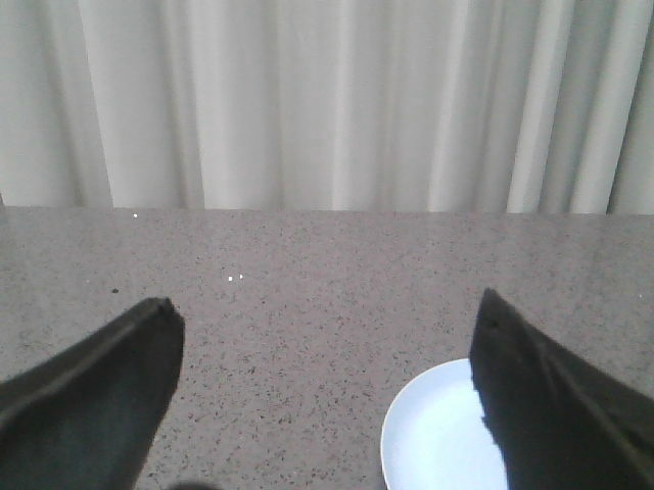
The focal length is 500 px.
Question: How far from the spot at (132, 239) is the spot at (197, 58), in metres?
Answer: about 0.239 m

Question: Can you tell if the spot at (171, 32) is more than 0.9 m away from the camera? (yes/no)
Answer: no

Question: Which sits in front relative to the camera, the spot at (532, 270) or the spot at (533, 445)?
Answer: the spot at (533, 445)

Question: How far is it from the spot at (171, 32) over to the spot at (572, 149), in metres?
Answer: about 0.542 m

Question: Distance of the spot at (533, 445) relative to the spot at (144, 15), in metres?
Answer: about 0.661 m

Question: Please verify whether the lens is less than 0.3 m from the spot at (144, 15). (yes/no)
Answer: no

